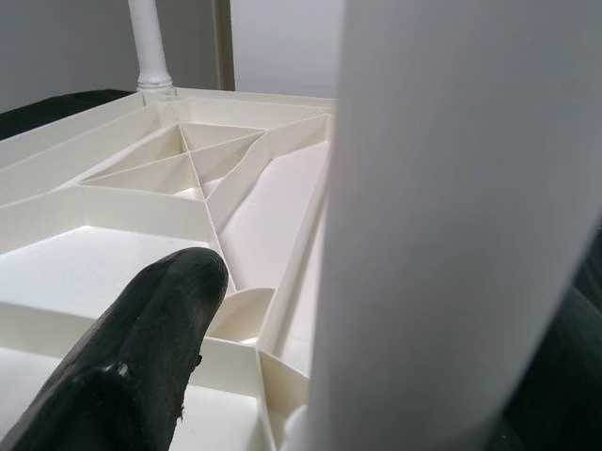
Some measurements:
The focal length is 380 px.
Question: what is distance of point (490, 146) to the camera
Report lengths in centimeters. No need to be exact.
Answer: Approximately 4 cm.

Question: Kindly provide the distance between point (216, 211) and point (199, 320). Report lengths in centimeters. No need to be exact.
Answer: They're about 20 cm apart.

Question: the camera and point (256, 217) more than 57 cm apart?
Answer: no

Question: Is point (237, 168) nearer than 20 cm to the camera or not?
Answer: no

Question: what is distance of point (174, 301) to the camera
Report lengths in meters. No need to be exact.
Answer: Approximately 0.07 m.

